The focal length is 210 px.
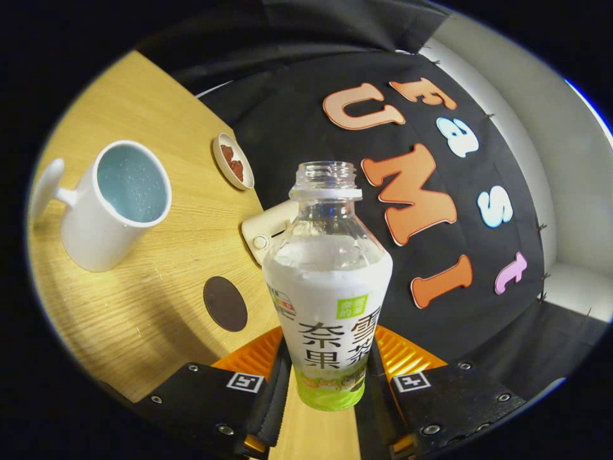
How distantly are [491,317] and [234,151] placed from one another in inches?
51.76

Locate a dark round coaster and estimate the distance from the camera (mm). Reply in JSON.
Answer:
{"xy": [225, 303], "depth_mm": 263}

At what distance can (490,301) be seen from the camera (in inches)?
23.26

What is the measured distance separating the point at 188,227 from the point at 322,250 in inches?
11.46

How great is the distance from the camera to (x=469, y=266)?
0.60m

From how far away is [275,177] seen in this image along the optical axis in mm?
705

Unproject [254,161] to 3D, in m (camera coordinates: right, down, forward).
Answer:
(-0.198, -0.288, 0.726)

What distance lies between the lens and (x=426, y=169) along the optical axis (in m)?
0.62

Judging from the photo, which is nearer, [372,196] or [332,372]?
[332,372]

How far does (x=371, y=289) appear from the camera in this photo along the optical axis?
0.250ft

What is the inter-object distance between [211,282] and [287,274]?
0.783 ft

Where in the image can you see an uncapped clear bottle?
(328, 299)

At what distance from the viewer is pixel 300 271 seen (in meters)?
0.08

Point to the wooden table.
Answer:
[159,319]

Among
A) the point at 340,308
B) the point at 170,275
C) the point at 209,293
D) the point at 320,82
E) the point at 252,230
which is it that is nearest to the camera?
the point at 340,308

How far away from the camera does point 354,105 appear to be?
0.68m

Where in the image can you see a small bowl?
[232,162]

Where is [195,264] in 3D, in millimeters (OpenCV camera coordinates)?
(-158, 54, 264)

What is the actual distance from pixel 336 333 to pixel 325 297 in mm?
25

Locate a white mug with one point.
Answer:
[112, 204]

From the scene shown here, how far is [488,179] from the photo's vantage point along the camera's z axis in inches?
24.16

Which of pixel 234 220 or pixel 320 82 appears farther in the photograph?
pixel 320 82
